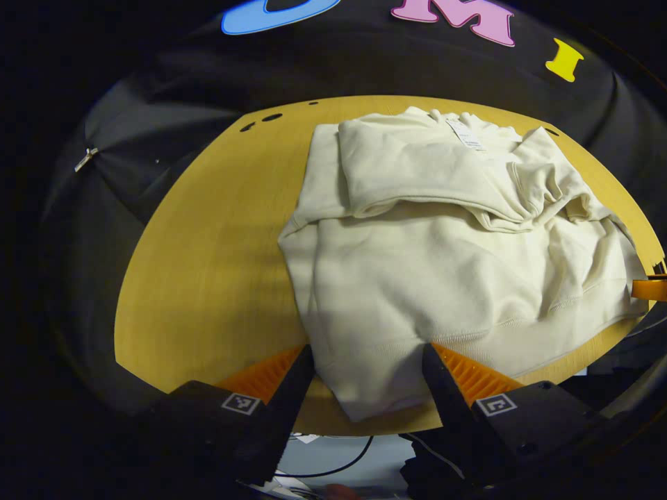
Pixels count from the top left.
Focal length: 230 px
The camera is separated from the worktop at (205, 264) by 21.4cm.
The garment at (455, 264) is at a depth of 15.4cm.
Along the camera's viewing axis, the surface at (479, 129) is 30.3cm out.
